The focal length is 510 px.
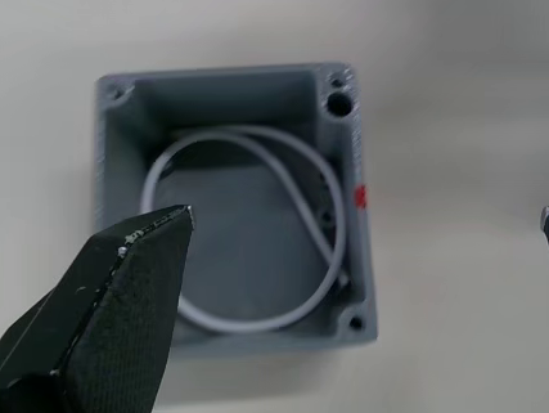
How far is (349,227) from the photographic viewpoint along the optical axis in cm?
14.8

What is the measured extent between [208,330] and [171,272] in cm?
6.9

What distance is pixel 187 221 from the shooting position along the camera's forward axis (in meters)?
0.103

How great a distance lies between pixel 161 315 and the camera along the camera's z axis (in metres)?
0.086

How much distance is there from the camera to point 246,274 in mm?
163

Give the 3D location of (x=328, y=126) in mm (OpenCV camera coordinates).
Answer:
(15, -23, 142)

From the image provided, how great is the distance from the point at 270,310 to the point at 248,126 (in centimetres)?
5.9

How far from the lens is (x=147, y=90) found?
145 mm

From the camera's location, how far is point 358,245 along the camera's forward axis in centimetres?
13.9

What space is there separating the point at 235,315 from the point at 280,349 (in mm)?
22

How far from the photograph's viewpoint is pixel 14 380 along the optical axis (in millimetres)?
59

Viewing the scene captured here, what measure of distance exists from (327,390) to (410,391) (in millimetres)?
25

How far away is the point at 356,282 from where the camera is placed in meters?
0.142

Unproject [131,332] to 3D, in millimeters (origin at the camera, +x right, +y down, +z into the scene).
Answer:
(-20, 17, 74)

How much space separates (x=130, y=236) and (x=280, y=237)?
0.090 meters

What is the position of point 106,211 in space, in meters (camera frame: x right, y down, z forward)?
(-0.044, 0.001, 0.140)

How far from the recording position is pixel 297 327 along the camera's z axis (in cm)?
15.5
